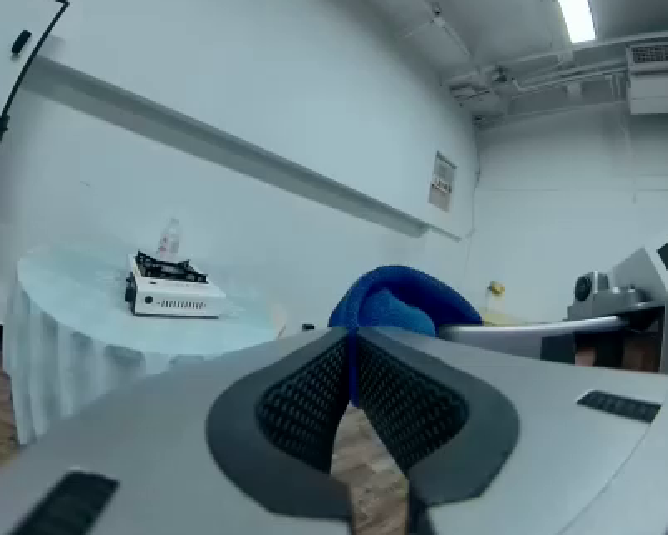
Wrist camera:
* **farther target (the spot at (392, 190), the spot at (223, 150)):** The spot at (392, 190)
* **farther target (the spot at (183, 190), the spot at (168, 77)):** The spot at (183, 190)
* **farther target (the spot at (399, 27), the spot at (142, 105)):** The spot at (399, 27)
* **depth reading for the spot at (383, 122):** 1.73 m
